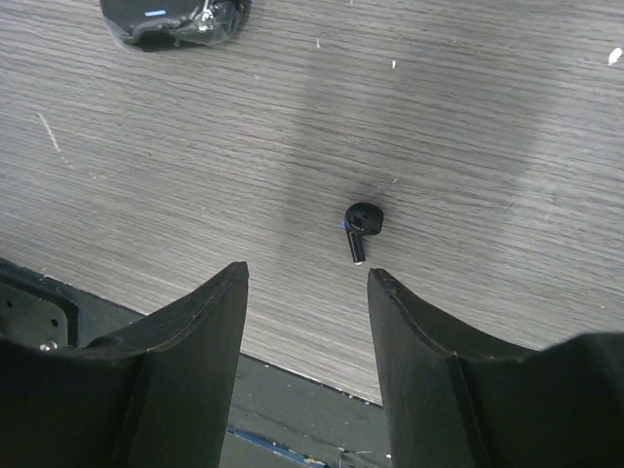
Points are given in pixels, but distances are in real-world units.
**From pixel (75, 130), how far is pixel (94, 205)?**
around 4.4 cm

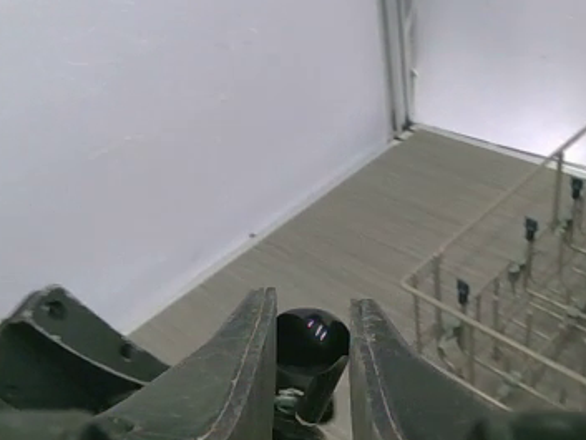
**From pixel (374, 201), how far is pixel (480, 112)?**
around 22.6 cm

